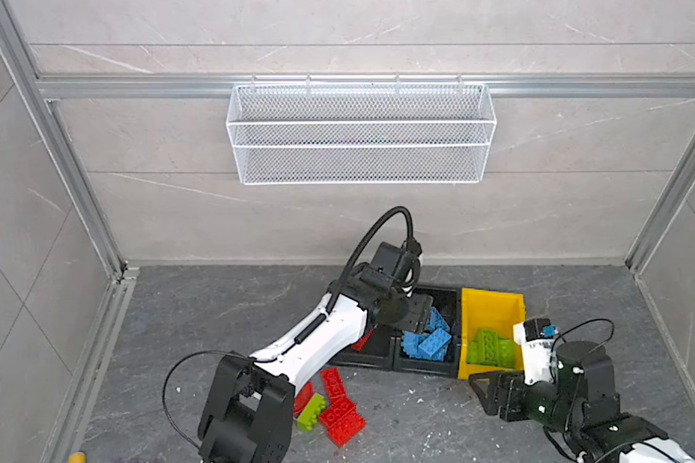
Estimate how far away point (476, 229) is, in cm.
119.8
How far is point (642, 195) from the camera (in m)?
1.13
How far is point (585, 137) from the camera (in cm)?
103.4
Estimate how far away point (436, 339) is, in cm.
104.4
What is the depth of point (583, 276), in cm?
121.4
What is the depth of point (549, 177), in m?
1.09
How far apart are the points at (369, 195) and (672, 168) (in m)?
0.61
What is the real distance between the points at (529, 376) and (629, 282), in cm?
60.4
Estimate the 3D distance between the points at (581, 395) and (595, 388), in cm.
1.8
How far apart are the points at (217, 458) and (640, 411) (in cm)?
77.5
